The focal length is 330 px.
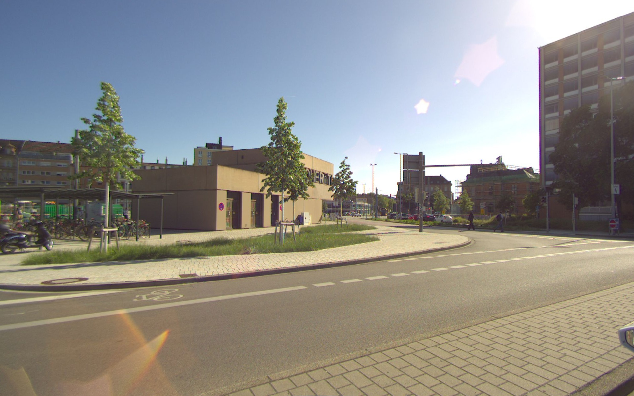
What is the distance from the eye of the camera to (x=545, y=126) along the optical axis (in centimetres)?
7260

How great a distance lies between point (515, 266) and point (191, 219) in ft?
70.2

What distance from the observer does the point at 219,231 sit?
70.6ft

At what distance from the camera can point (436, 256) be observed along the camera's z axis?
34.2 ft

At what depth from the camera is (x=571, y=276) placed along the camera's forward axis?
23.1 feet

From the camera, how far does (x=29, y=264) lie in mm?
9182

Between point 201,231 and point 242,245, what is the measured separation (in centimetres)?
1001

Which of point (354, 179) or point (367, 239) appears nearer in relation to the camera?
point (367, 239)

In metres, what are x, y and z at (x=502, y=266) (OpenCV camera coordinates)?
(4.67, 1.62, 8.30)

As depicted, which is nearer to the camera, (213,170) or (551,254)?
(551,254)

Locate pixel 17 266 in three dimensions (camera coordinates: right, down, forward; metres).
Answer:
(-8.11, 1.70, 8.76)

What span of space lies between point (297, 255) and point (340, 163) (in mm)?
17195

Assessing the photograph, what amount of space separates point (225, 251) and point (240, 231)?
34.6ft

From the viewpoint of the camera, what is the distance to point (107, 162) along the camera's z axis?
11.6 meters

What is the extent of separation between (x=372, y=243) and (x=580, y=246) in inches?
324

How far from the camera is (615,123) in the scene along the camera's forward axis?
4196 cm

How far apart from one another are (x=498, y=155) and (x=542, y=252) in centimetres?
2029

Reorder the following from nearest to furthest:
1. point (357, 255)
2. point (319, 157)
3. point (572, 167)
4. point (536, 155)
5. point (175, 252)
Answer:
1. point (357, 255)
2. point (175, 252)
3. point (319, 157)
4. point (572, 167)
5. point (536, 155)

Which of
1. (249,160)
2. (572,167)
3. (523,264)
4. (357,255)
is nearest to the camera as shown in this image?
(523,264)

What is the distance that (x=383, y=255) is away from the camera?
1038cm

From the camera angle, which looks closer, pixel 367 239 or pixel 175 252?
pixel 175 252

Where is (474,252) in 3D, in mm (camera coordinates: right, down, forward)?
(5328, 1726, 11168)

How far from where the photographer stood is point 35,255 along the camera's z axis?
9980mm
